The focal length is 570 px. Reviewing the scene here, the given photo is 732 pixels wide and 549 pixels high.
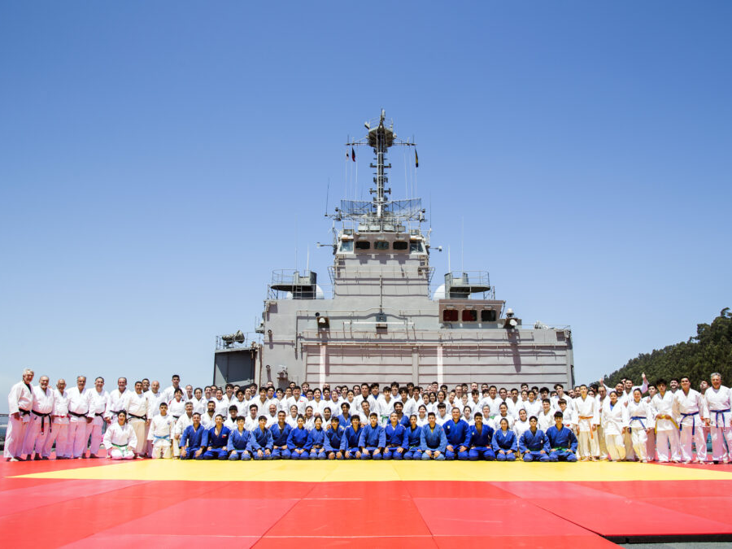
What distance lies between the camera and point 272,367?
20.8 metres

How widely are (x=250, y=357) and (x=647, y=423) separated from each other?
19.0 meters

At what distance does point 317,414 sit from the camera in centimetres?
1292

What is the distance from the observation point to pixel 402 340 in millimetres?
21089

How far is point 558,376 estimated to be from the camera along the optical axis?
21.0m

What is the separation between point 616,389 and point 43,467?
11424 mm

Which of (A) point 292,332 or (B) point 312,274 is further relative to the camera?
(B) point 312,274

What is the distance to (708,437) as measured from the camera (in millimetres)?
16317

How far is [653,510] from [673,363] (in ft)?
245

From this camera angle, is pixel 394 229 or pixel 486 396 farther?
pixel 394 229

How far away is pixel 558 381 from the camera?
21.0m

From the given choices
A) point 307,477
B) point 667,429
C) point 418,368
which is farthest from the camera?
point 418,368

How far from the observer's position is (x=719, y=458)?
11271mm

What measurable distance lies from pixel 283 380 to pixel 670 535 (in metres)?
17.1

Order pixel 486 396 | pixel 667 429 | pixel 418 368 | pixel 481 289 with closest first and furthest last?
pixel 667 429 → pixel 486 396 → pixel 418 368 → pixel 481 289

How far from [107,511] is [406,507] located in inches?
110

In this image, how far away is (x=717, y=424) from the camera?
1134 cm

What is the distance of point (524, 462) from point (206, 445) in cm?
647

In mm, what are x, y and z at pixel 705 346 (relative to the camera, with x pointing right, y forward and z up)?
(38638, 64597, -8163)

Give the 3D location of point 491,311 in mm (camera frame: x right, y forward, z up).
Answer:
(4856, 22076, -1421)

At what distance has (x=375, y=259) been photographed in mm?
23513

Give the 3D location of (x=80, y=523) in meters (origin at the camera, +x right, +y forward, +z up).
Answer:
(-2.40, 4.87, -2.10)

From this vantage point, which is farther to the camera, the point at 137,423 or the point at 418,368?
the point at 418,368
